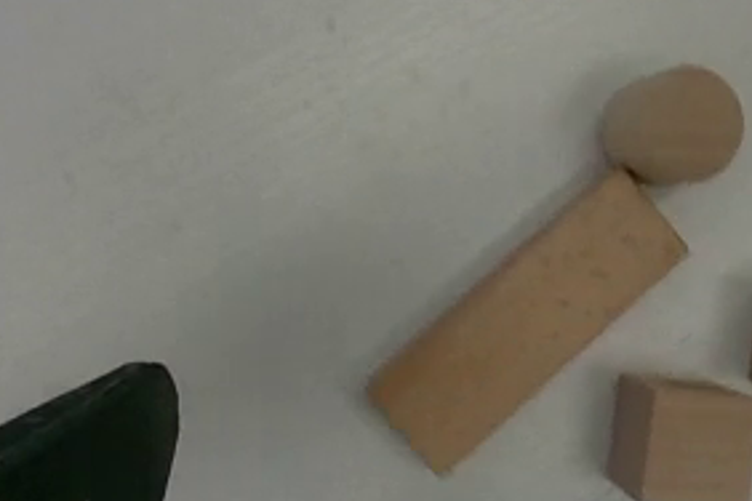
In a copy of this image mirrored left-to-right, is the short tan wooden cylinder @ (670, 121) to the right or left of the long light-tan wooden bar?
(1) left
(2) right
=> (1)
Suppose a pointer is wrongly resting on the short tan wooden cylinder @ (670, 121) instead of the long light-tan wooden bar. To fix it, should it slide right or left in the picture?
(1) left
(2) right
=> (1)
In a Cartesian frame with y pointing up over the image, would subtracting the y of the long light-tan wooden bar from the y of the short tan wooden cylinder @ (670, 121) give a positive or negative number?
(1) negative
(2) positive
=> (2)
